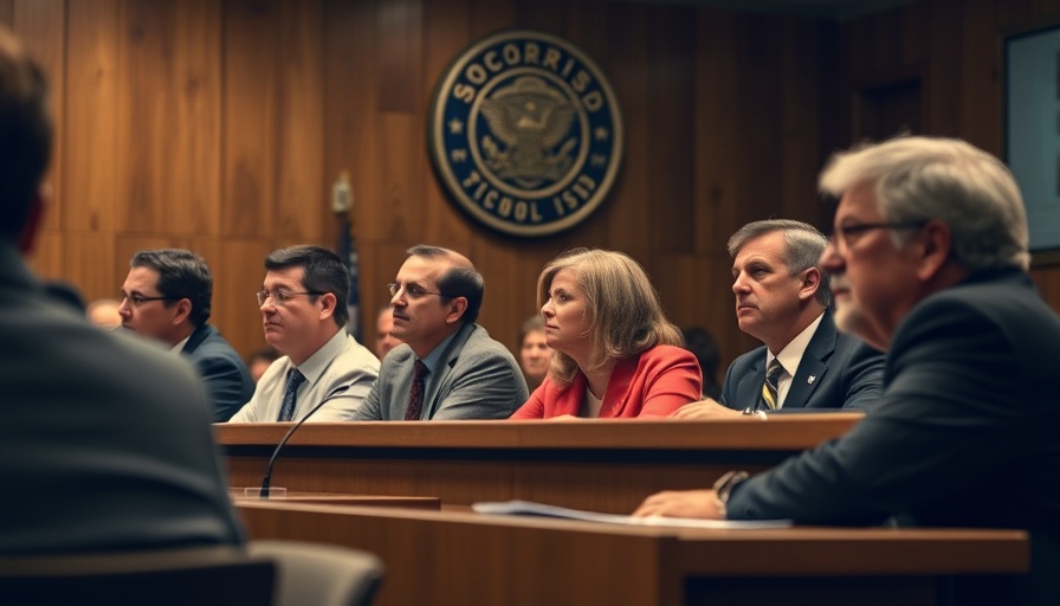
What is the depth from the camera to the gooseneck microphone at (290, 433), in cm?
345.2
